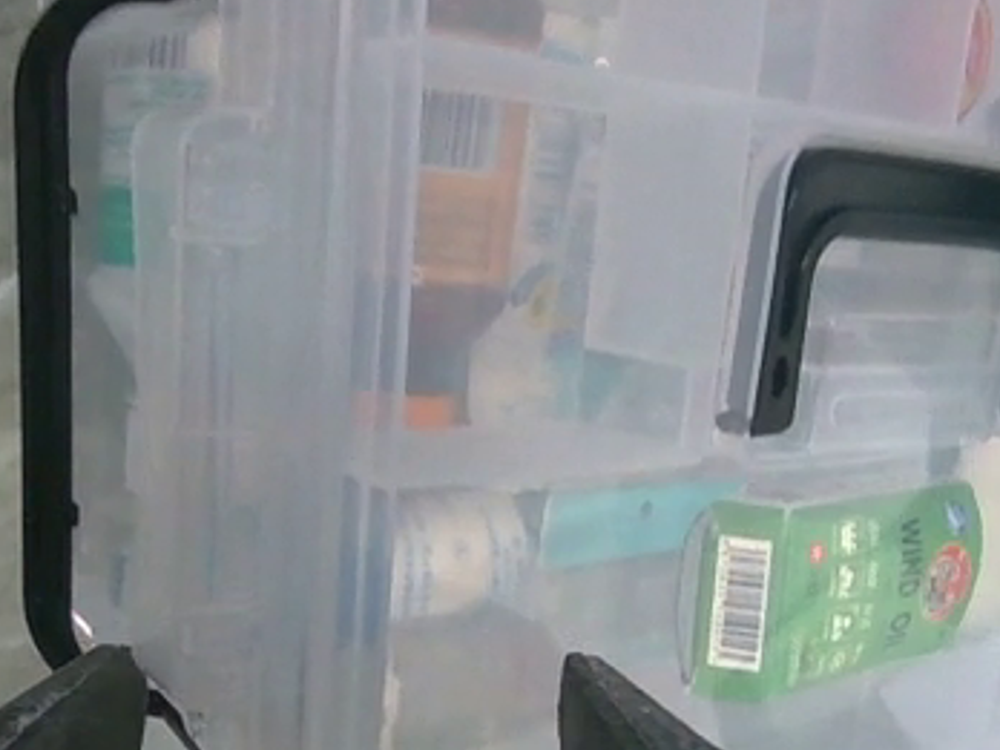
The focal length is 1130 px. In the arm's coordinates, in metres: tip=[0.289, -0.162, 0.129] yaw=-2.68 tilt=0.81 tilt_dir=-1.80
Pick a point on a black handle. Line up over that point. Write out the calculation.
Black handle: at (866, 196)
Going straight down, the gripper lands at: (403, 678)
Gap right in the picture ≈ 0.070 m
Gap up in the picture ≈ 0.061 m
Picture right, in the arm's axes = (cos(yaw), sin(yaw)) = (cos(-2.68), sin(-2.68)) = (-0.895, -0.445)
Picture up, in the arm's axes = (-sin(yaw), cos(yaw)) = (0.445, -0.895)
Move = gap right × picture right + gap up × picture up = 0.070 × (-0.895, -0.445) + 0.061 × (0.445, -0.895) = (-0.036, -0.086) m
New position = tip + move = (0.289, -0.162) + (-0.036, -0.086) = (0.253, -0.248) m
Distance to move = √((-0.036)² + (-0.086)²) = 0.093 m
Lined up before moving (within 0.02 m)? 0.093 ≥ 0.02, so no
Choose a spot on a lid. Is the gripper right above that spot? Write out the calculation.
Lid: at (642, 254)
Going straight down, the gripper lands at: (403, 678)
Gap right in the picture ≈ 0.030 m
Gap up in the picture ≈ 0.054 m
Picture right, in the arm's axes = (cos(yaw), sin(yaw)) = (cos(-2.68), sin(-2.68)) = (-0.895, -0.445)
Picture up, in the arm's axes = (-sin(yaw), cos(yaw)) = (0.445, -0.895)
Move = gap right × picture right + gap up × picture up = 0.030 × (-0.895, -0.445) + 0.054 × (0.445, -0.895) = (-0.003, -0.062) m
New position = tip + move = (0.289, -0.162) + (-0.003, -0.062) = (0.286, -0.224) m
Distance to move = √((-0.003)² + (-0.062)²) = 0.062 m
Lined up (within 0.02 m)? 0.062 ≥ 0.02, so no
